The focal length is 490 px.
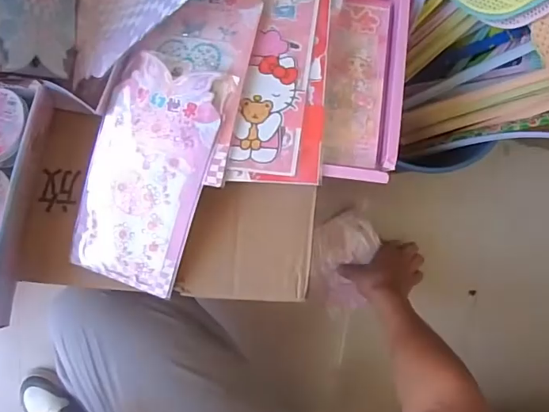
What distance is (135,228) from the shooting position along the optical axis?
426 millimetres

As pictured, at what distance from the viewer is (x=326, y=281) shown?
79.5 centimetres

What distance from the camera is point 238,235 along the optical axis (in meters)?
0.46

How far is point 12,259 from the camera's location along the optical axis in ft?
1.31

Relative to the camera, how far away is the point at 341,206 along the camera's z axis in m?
0.77

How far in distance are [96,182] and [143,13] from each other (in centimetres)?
15.5

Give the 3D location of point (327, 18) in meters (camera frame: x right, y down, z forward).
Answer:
(0.044, -0.171, 0.418)

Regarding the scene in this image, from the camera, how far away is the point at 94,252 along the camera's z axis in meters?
0.43

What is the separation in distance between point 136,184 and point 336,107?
0.20 m

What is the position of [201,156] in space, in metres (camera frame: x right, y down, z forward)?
(-0.063, -0.042, 0.412)

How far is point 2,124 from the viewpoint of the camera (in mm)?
394

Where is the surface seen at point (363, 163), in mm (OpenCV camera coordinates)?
(82, -40, 449)

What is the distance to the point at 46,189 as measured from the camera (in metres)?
0.45

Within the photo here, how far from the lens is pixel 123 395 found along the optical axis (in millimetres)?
468
